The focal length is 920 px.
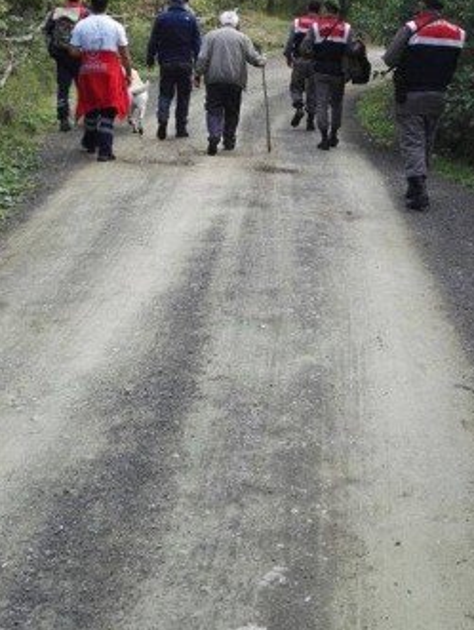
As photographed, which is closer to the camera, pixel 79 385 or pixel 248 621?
pixel 248 621

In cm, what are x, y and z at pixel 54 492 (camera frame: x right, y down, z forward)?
(-83, 80, 437)

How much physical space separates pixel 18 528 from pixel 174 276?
11.1 feet

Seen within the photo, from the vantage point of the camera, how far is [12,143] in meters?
12.0

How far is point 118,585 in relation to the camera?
3.73 m

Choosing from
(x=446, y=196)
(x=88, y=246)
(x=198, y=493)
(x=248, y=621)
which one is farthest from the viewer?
(x=446, y=196)

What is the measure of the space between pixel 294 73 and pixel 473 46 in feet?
13.4

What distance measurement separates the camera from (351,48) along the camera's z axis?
41.2 ft

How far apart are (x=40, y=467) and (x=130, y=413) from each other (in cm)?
65

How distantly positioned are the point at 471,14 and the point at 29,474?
34.6 ft

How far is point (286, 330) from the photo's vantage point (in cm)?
617

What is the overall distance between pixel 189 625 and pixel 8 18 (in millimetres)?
16016

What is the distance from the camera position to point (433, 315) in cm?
665

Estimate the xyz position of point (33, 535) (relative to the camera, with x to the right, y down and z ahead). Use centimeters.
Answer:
(-85, 92, 406)

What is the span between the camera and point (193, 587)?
146 inches

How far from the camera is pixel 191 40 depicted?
12.4m

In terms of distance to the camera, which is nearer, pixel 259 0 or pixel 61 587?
pixel 61 587

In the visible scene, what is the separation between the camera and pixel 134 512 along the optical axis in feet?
13.7

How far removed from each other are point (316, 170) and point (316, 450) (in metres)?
7.51

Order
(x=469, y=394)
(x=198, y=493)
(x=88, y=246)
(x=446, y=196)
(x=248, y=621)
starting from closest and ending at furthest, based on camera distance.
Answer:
1. (x=248, y=621)
2. (x=198, y=493)
3. (x=469, y=394)
4. (x=88, y=246)
5. (x=446, y=196)

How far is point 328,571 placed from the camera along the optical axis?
149 inches

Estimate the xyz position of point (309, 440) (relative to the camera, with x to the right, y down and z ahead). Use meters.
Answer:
(0.38, 0.64, 4.77)

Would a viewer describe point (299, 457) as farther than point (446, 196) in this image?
No
